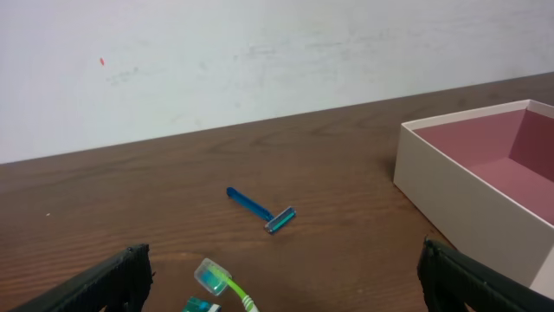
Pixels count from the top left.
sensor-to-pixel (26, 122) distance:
53 centimeters
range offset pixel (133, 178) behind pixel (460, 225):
19 centimeters
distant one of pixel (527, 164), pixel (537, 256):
pixel (527, 164)
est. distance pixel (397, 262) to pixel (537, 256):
11 centimeters
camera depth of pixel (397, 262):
28 centimeters
